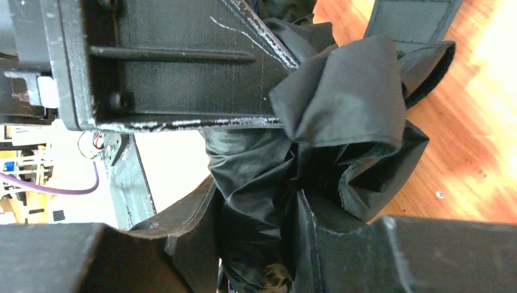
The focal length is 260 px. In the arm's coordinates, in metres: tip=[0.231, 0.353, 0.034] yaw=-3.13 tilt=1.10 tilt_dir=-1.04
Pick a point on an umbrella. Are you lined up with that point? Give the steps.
Umbrella: at (341, 122)
Going straight down, the gripper lands at: (272, 173)
Gap right in the image: about 0.074 m
Gap up in the image: about 0.024 m
Image right, in the arm's axes = (cos(yaw), sin(yaw)) = (cos(-3.13), sin(-3.13)) = (-1.000, -0.012)
Image up, in the arm's axes = (-sin(yaw), cos(yaw)) = (0.012, -1.000)
Move = gap right * image right + gap up * image up = 0.074 * (-1.000, -0.012) + 0.024 * (0.012, -1.000) = (-0.074, -0.025) m
Target = tip + move = (0.231, 0.353) + (-0.074, -0.025) = (0.157, 0.328) m
Length of the move = sqrt((-0.074)^2 + (-0.025)^2) = 0.078 m
Lined up (within 0.02 m)? 0.078 >= 0.02, so no
